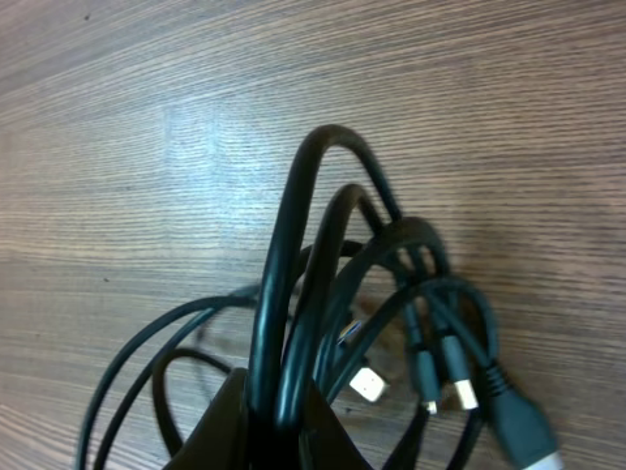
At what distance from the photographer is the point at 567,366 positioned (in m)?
0.180

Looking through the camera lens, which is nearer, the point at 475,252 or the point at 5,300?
the point at 475,252

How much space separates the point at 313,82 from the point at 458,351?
14.5 cm

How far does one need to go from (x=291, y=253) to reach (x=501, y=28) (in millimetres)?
164

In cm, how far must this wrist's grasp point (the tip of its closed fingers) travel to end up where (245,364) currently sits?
14.8

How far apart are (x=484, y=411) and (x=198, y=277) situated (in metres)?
0.160

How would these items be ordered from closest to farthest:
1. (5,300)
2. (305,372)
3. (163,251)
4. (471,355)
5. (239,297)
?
(305,372), (471,355), (239,297), (163,251), (5,300)

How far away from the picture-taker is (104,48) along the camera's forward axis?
0.274 meters

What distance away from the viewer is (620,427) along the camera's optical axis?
0.174m

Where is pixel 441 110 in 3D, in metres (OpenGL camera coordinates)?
(0.057, 0.056, -0.196)

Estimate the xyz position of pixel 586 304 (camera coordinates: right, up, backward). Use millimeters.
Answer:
(108, -28, -177)

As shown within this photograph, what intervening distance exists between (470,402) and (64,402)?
276mm

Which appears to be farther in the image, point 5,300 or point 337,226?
point 5,300

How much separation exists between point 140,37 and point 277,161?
0.132 m

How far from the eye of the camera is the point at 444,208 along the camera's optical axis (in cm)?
19.6

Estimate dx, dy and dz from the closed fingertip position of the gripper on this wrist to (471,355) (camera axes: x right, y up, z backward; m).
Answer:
(0.074, -0.015, -0.087)

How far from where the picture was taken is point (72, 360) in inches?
11.33

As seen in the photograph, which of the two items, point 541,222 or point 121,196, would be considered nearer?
point 541,222

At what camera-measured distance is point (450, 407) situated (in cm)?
19.6

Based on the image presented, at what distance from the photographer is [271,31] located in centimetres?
22.7

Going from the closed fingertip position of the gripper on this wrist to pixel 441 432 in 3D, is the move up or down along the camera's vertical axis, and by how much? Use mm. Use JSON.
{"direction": "down", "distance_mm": 55}

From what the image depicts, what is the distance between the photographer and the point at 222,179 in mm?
239

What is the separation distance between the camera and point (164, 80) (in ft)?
0.836

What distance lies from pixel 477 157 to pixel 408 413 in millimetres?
121

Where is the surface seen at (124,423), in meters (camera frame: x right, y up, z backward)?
(-0.126, -0.126, -0.270)

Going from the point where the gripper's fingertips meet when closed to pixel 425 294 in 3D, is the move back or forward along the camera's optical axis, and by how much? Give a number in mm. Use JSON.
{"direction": "forward", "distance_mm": 72}

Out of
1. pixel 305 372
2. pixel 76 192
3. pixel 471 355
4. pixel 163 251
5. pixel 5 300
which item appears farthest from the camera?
pixel 5 300
